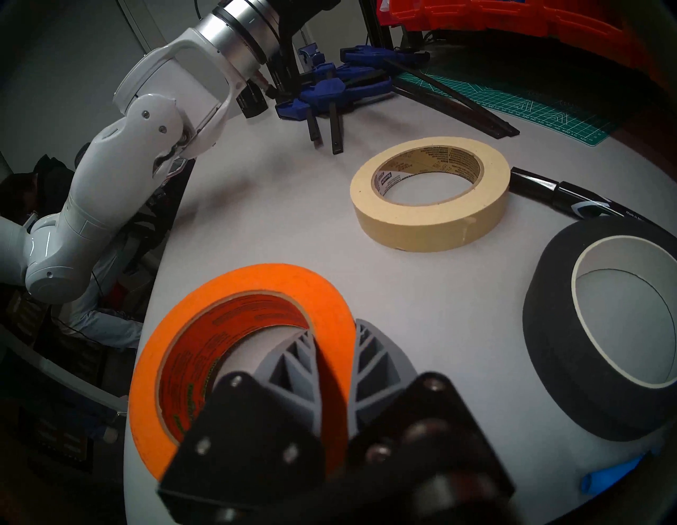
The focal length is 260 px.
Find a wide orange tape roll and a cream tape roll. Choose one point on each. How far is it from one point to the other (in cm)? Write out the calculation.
Wide orange tape roll: at (237, 282), depth ≈ 14.8 cm
Cream tape roll: at (432, 227), depth ≈ 15.2 cm
Difference across the image ≈ 11.9 cm
Depth difference = 15.2 - 14.8 = 0.4 cm
Straight-line distance = √(difference across the image² + depth difference²) = √(11.9² + 0.4²) = 11.9 cm
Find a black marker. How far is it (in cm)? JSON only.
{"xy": [571, 198], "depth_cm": 13.9}
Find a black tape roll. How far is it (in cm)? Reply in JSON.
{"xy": [571, 366], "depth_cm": 7.9}
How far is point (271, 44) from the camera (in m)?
0.216
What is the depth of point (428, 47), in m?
0.596
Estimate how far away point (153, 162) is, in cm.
22.4
